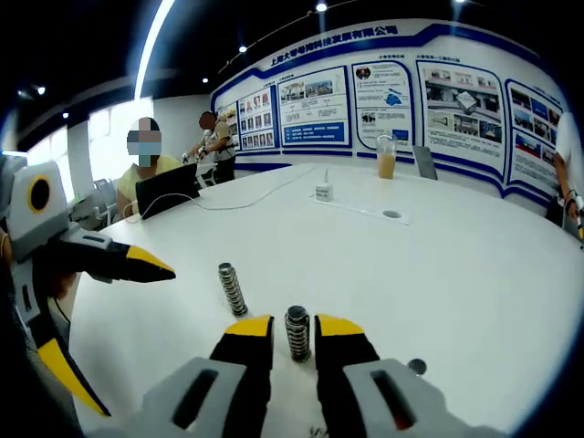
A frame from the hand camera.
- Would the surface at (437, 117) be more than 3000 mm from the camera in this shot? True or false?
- False
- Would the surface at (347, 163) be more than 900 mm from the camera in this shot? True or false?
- True
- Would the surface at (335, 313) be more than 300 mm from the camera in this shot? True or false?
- False
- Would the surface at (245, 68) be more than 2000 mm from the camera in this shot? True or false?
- True
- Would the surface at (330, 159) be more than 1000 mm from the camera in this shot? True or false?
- True
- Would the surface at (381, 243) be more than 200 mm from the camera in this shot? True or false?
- True
